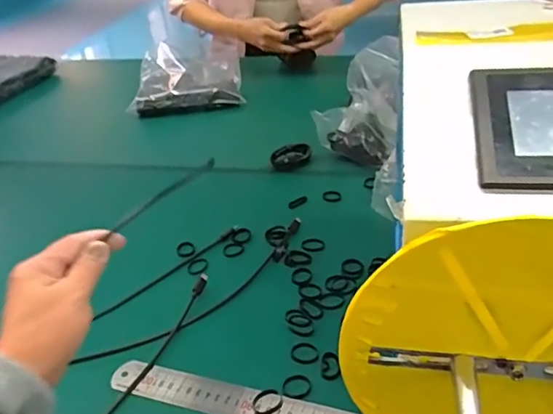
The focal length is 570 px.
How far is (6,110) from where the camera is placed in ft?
4.39

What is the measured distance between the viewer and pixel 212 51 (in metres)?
1.55

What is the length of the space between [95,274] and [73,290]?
0.100ft

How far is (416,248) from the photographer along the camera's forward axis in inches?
11.47

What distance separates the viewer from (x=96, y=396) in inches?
20.87

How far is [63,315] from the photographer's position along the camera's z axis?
1.204 ft

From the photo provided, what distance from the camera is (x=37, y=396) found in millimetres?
350

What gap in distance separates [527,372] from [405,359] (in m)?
0.07

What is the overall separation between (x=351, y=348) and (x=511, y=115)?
18.0 cm

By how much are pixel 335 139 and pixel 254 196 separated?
185 mm

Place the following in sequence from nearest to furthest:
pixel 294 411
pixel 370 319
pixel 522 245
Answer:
pixel 522 245 → pixel 370 319 → pixel 294 411

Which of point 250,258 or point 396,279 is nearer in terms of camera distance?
point 396,279

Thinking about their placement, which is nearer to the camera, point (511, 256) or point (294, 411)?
point (511, 256)

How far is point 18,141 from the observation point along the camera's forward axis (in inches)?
52.65

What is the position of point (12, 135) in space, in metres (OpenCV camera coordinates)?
(-0.619, -0.168, 1.328)

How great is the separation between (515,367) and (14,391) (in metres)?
0.29

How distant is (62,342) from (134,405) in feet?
0.60

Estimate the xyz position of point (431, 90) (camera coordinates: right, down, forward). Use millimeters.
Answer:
(107, -80, 389)

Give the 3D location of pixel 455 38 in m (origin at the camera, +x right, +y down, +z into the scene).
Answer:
(0.136, -0.128, 0.430)

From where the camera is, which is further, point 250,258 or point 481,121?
point 250,258

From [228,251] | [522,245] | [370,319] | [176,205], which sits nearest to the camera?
[522,245]

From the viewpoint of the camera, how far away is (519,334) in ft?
1.01

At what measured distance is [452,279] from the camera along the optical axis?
0.30 meters
